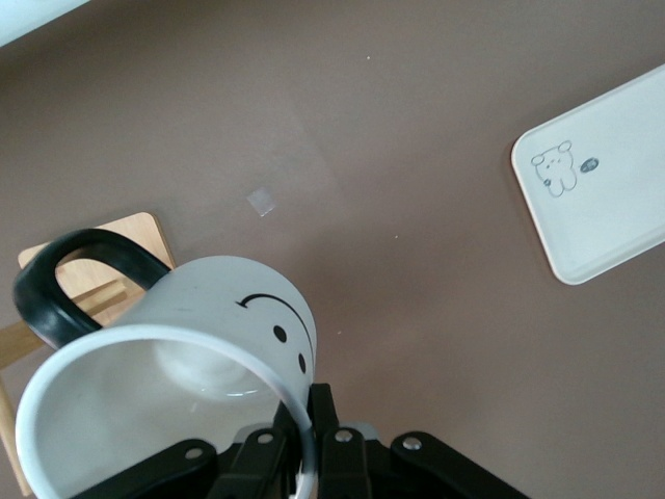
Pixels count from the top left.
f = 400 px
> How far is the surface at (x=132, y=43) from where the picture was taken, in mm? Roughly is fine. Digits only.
454
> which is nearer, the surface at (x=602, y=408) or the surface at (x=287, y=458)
surface at (x=287, y=458)
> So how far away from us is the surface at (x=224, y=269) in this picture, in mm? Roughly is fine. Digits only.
164
